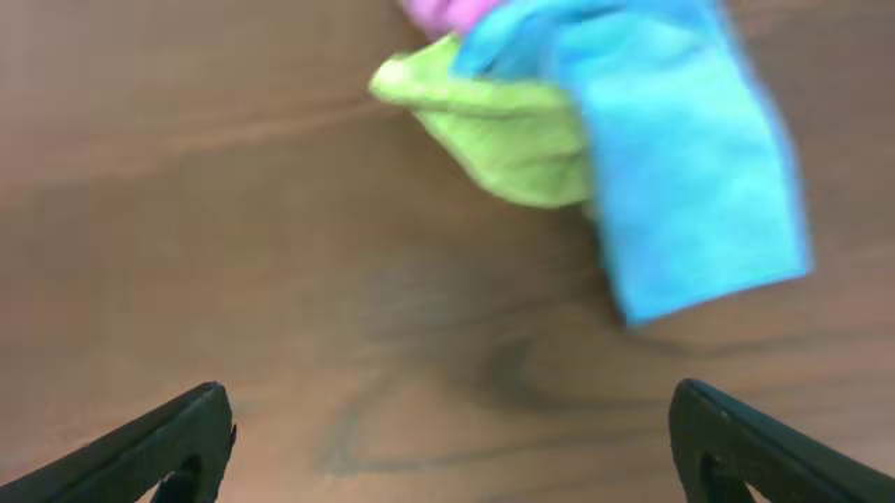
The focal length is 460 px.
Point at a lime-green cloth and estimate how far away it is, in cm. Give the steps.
Pixel: (505, 125)
Opposite edges: (460, 161), (527, 83)
Span in the image = √((527 - 460)² + (161 - 83)²) = 103 px
Physical span ≈ 6.0 cm
Distance from the camera = focal length × physical span / span in the image = 460 × 6.0 / 103 = 26.8 cm
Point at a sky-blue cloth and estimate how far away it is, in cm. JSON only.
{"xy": [697, 189], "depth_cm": 24.6}
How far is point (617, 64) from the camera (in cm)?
25.1
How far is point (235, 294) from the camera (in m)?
0.274
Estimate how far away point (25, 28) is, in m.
0.376
